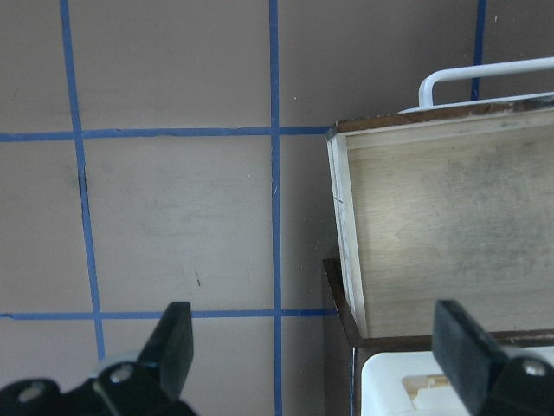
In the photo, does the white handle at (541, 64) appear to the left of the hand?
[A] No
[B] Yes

A

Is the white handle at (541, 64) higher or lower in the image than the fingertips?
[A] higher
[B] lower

A

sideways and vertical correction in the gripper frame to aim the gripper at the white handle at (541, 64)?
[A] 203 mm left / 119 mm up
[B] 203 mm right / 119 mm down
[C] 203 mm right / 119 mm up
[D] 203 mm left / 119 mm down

C

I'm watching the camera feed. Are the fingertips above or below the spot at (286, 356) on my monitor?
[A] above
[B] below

A

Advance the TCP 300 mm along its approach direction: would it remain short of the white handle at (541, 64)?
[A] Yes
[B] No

B

